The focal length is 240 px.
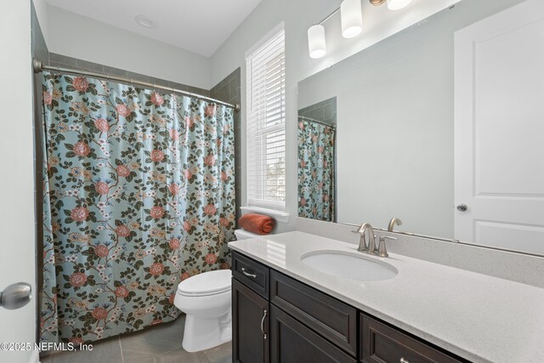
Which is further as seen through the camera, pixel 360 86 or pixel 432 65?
pixel 360 86

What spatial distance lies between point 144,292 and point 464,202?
2230 mm

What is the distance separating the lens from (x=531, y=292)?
75 cm

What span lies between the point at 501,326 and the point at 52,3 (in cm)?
339

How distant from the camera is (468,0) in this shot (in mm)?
932

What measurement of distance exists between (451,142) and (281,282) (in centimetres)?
91

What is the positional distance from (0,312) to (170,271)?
1269mm

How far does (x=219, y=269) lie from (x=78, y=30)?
2.58 m

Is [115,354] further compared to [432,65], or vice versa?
[115,354]

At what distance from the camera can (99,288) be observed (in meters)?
1.82

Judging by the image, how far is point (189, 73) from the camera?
9.38 feet

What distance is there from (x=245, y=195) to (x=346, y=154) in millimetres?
1223

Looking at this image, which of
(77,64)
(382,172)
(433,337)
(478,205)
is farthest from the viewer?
(77,64)

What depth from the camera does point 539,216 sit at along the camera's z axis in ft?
2.61

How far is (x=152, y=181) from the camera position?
201 centimetres

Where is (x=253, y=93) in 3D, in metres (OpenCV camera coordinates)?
(-0.17, -0.82, 2.28)

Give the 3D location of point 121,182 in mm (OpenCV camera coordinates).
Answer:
(-1173, 7, 1890)

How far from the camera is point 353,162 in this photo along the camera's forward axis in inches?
54.6

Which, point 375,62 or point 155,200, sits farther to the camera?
point 155,200

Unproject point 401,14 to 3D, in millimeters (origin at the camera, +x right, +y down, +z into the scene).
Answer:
(608, -786, 1141)

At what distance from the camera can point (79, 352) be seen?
5.63 ft

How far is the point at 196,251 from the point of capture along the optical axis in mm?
2258

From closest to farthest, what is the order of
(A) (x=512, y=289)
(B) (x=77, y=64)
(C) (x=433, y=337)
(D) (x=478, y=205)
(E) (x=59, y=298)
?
(C) (x=433, y=337)
(A) (x=512, y=289)
(D) (x=478, y=205)
(E) (x=59, y=298)
(B) (x=77, y=64)
